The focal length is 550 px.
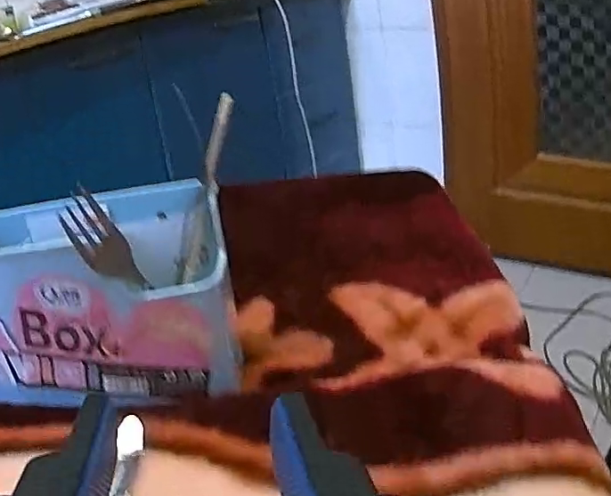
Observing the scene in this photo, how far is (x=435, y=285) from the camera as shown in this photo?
1.234 feet

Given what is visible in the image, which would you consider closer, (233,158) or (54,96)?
(54,96)

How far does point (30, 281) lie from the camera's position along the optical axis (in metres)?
0.260

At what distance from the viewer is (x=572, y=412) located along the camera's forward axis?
259 mm

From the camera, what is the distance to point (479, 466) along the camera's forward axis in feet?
0.778

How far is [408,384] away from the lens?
0.291 metres

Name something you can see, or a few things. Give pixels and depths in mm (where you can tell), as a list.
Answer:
- wooden fork (105,240): 250 mm
- metal utensil (123,467)

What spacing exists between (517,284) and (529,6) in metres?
0.721

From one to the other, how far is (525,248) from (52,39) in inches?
50.78

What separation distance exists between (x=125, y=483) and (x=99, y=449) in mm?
175

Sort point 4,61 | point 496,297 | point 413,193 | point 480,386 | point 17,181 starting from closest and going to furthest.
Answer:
point 480,386 < point 496,297 < point 413,193 < point 4,61 < point 17,181

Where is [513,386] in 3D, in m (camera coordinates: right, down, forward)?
(0.117, 0.073, 0.279)

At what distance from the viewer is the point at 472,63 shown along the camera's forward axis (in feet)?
4.356

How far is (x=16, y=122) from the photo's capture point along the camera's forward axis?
811mm

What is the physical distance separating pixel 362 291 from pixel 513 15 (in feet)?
3.759

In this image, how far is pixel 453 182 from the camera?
1.512 meters

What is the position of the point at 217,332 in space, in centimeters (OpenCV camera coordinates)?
(-4.7, 4.6, 29.0)

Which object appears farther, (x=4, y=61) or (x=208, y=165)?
(x=4, y=61)
